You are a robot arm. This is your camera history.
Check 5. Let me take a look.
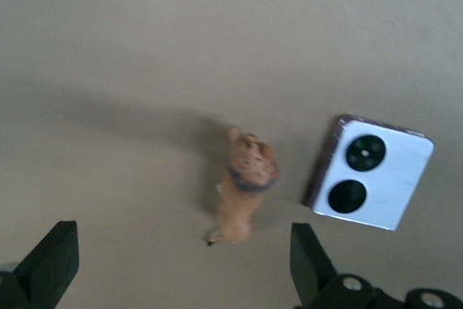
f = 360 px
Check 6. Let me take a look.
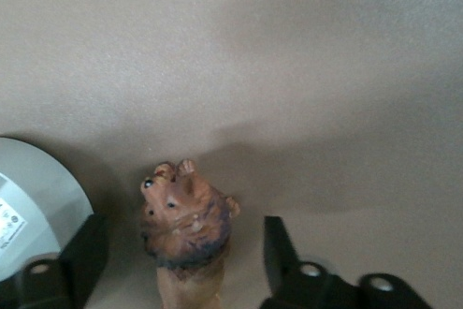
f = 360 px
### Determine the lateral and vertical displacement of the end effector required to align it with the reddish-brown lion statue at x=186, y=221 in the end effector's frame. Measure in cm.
Approximately 0.3 centimetres right and 2.7 centimetres up.

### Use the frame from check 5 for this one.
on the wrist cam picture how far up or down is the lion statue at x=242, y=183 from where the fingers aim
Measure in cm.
Offset is 0.9 centimetres up.

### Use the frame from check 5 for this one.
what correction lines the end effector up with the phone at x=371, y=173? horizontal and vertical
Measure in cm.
I'd say 13.9 centimetres right and 0.1 centimetres up.

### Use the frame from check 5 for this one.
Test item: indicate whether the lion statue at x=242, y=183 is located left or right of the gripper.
Right, as far as I can tell.

